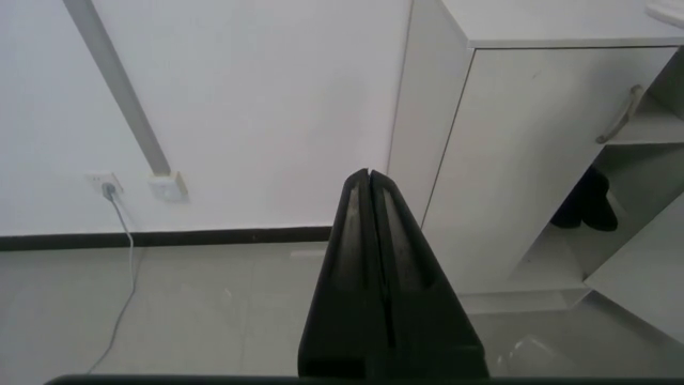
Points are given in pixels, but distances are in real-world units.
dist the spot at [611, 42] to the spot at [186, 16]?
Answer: Close to 61.9 cm.
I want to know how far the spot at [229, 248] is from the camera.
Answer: Depth: 105.7 cm.
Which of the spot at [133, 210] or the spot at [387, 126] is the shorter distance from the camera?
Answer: The spot at [387, 126] sits closer.
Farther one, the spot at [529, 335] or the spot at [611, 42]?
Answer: My answer is the spot at [529, 335].
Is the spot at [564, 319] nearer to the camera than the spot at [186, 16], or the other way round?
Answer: That would be the spot at [186, 16].
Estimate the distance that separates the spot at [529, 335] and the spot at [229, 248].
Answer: Straight line: 87.2 cm.
